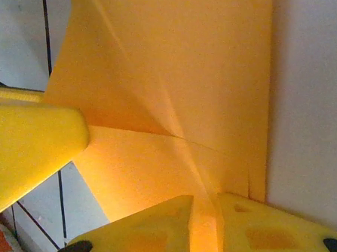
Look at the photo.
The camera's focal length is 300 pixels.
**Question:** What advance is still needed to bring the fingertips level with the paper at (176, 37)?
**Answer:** 2.3 cm

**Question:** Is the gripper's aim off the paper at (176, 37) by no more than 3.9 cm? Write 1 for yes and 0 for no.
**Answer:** 0

